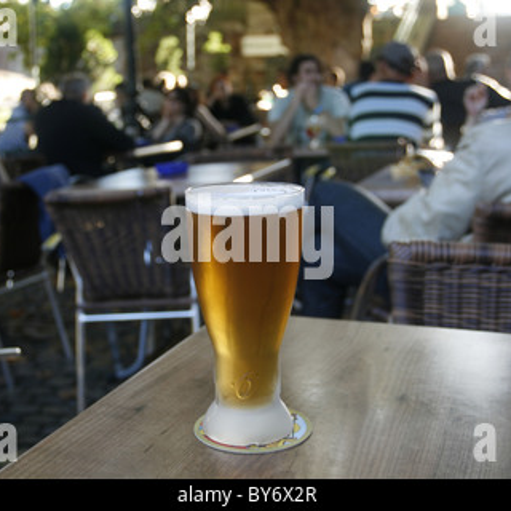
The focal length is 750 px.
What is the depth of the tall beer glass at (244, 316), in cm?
72.5
